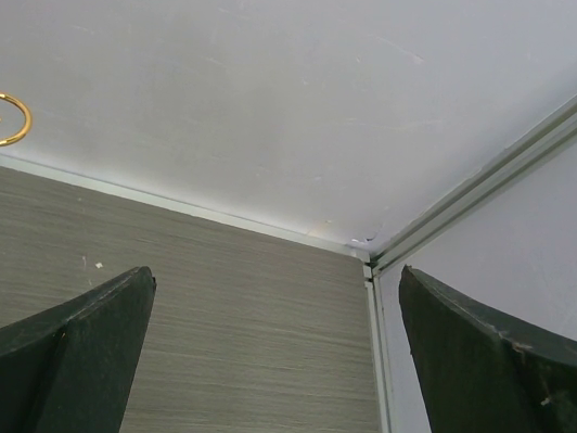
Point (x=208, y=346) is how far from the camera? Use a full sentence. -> From where the picture was taken, point (x=208, y=346) is about 0.519 meters away.
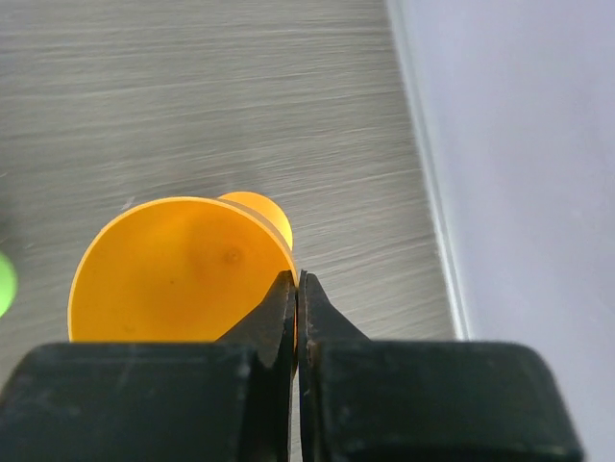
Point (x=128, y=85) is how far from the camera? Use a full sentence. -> From where the picture was taken, point (x=128, y=85) is about 0.357 meters away.
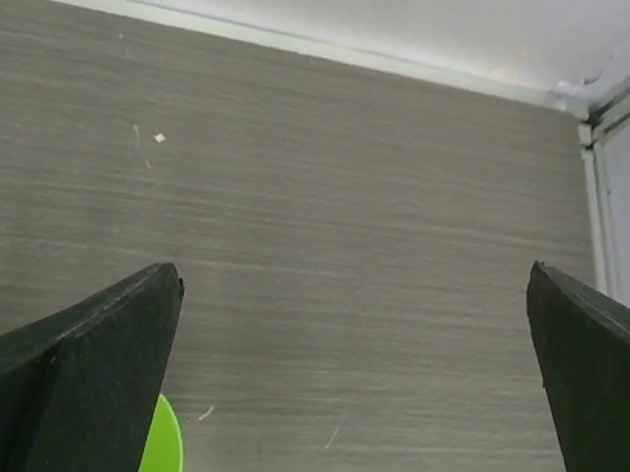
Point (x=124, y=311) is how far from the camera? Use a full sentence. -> From where the picture was taken, point (x=124, y=311) is about 0.121 meters away.
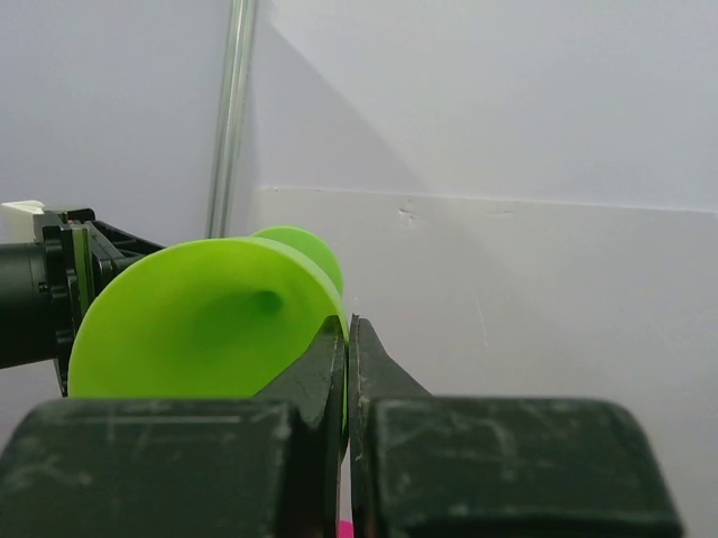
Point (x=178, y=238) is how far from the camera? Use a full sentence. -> From where the picture was taken, point (x=178, y=238) is about 0.734 meters away.
